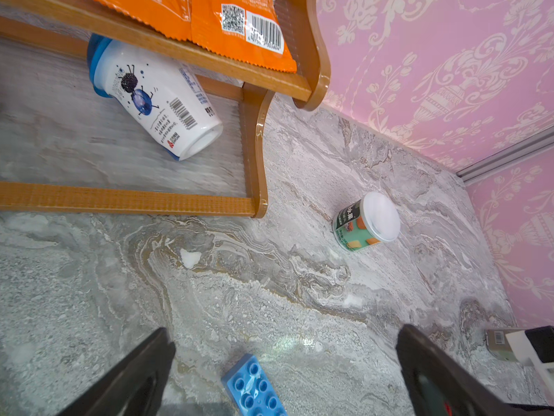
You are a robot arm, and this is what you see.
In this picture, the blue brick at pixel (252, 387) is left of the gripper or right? left
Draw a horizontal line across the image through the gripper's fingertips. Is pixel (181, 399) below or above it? below
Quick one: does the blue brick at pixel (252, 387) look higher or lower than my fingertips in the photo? lower
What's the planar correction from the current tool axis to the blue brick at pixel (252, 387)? left by 3.0 cm, then down by 14.4 cm
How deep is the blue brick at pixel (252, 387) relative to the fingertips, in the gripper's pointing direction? 5.5 cm
